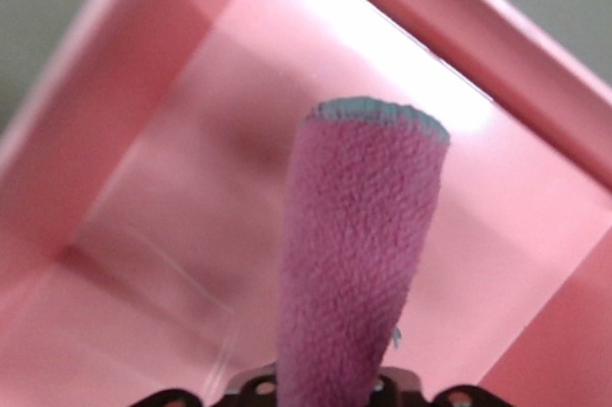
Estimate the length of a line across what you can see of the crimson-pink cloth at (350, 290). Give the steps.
Physical size ≈ 2.9 cm
Edge pixels: (280, 277), (404, 301)
Size in the image = √((404 - 280)² + (301 - 277)²) = 126 px
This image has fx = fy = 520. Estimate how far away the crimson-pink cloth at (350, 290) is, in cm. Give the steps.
Distance from the camera = focal length · physical size / size in the image = 520 · 2.9 / 126 = 12.0 cm
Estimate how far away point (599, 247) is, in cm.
27.0
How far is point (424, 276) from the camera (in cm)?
26.9
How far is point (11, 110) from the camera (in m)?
0.240
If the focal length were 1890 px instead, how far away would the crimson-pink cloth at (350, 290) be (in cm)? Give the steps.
Distance from the camera = focal length · physical size / size in the image = 1890 · 2.9 / 126 = 43.5 cm
